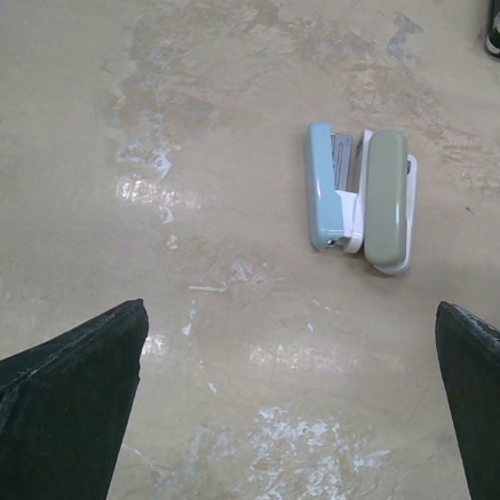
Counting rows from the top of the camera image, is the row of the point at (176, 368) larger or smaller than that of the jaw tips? Larger.
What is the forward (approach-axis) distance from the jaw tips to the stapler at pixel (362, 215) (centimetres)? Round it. 18 cm.
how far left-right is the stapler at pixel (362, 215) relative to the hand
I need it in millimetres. 42 mm right.
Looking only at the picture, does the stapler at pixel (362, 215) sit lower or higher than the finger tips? Higher.
